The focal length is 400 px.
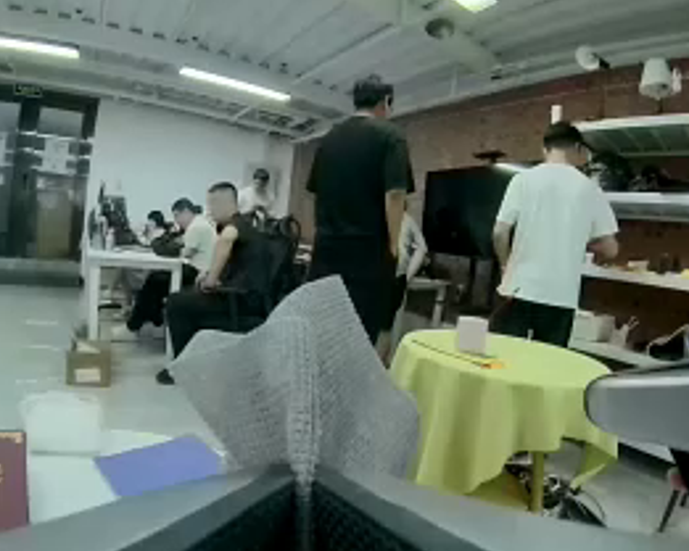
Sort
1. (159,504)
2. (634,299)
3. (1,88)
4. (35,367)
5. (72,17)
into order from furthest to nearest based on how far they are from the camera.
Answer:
(1,88), (72,17), (634,299), (35,367), (159,504)

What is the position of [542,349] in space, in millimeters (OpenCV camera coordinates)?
(641, 237, 1233)

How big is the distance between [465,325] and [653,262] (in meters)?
2.07

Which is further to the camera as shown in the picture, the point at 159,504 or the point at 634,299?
the point at 634,299

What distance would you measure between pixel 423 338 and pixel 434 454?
14.01 inches

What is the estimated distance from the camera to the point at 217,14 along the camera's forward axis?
2940 mm

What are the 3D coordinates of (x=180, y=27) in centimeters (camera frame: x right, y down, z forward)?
(-146.5, -231.1, 313.3)

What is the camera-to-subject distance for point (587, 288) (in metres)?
2.61

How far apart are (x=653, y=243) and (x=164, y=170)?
5.07m

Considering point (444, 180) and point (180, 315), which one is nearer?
point (180, 315)

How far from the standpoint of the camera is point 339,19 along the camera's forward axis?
300.0 centimetres

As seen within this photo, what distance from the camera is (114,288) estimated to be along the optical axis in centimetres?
324.8

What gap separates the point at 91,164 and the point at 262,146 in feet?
7.70

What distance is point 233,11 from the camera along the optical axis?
2.91 m

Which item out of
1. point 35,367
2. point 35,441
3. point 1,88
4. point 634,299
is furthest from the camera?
point 1,88

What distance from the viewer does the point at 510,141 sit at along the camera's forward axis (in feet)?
10.39

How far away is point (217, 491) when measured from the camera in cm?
9.2

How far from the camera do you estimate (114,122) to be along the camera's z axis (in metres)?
4.31

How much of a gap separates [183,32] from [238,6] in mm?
761

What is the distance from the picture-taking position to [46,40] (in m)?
2.56

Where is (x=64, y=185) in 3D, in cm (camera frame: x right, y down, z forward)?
(-345.3, -112.7, 419.0)

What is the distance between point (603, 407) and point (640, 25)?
134.39 inches

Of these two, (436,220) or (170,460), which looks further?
(436,220)
